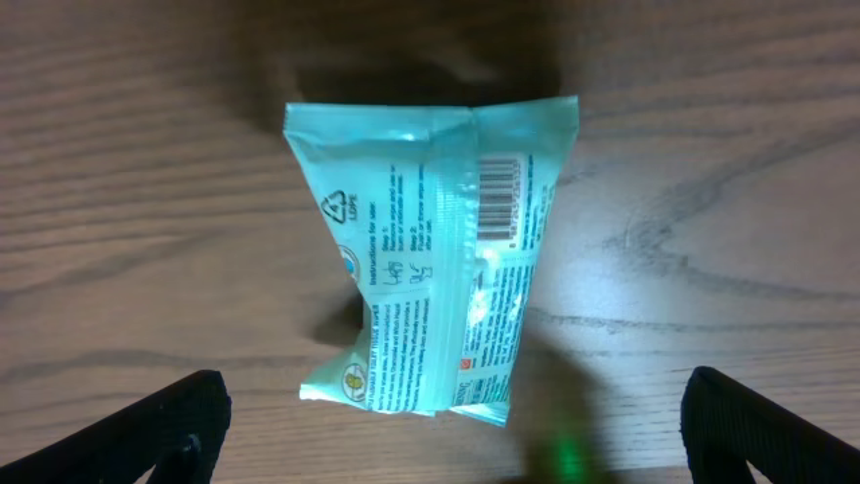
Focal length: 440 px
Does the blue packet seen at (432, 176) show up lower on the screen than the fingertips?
No

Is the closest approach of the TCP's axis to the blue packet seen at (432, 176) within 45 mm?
Yes

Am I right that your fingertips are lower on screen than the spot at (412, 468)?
No

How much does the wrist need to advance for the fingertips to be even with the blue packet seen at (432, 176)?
47 mm

